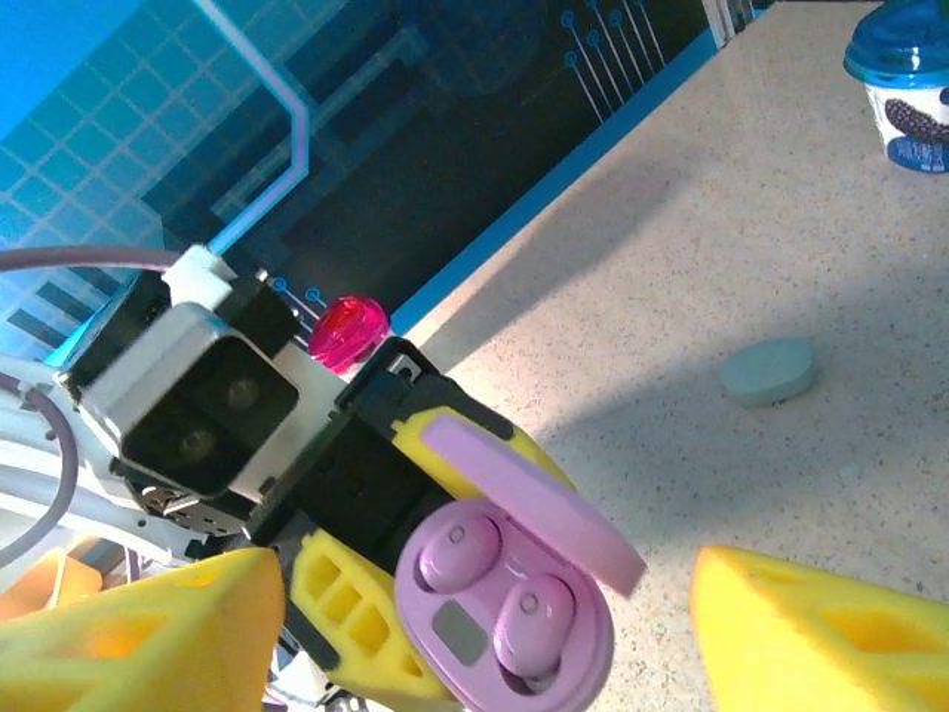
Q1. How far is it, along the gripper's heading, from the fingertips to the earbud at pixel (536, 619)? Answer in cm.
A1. about 2.0 centimetres

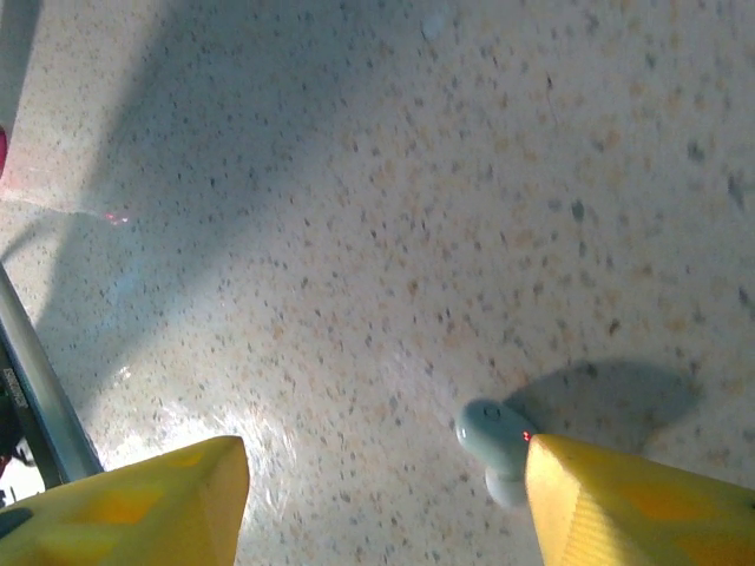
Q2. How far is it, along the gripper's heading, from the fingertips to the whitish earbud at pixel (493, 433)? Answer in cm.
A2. about 2.4 centimetres

